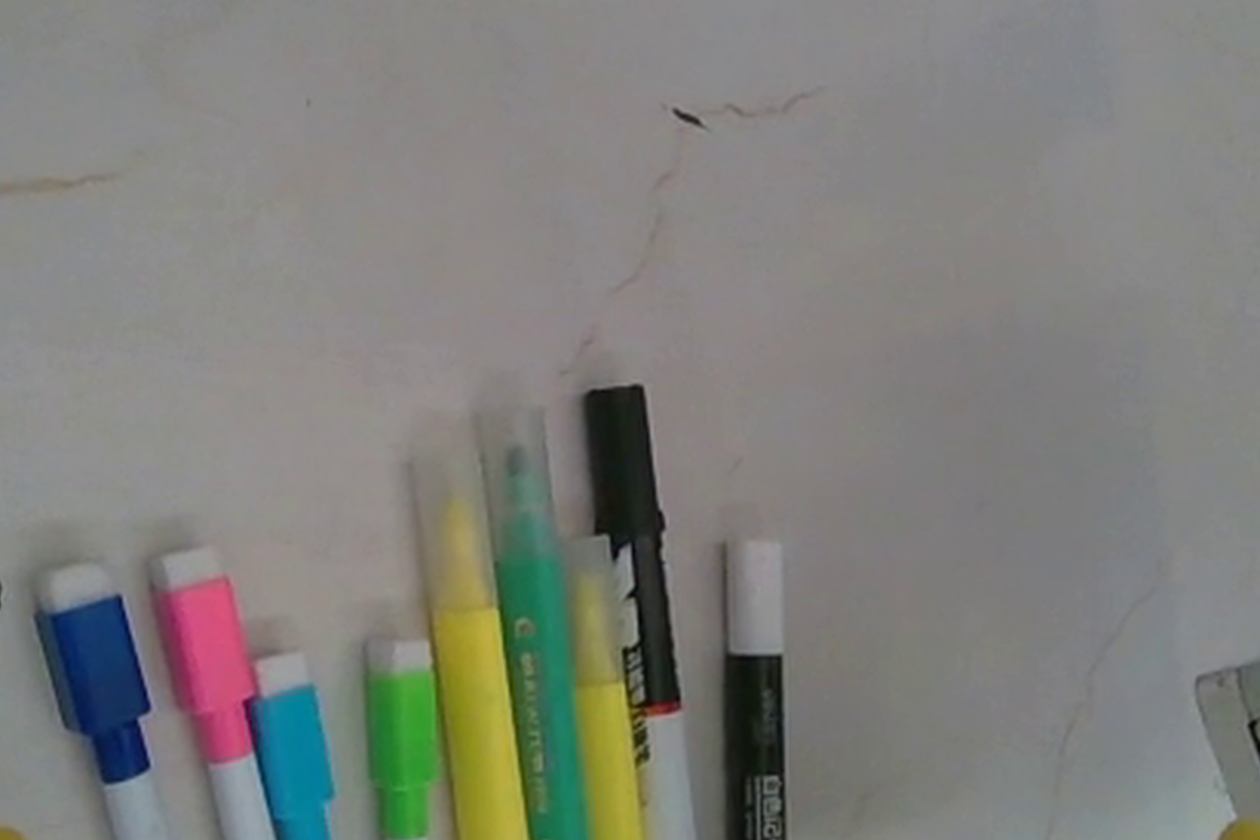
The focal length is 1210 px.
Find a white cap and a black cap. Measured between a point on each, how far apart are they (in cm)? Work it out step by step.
White cap: at (755, 562), depth ≈ 33.3 cm
Black cap: at (617, 409), depth ≈ 30.2 cm
Offset across the image ≈ 5.7 cm
Depth offset = 33.3 - 30.2 = 3.1 cm
Straight-line distance = √(offset across the image² + depth offset²) = √(5.7² + 3.1²) = 6.5 cm
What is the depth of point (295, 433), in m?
0.256
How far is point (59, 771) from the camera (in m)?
0.218
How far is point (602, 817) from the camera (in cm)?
28.4
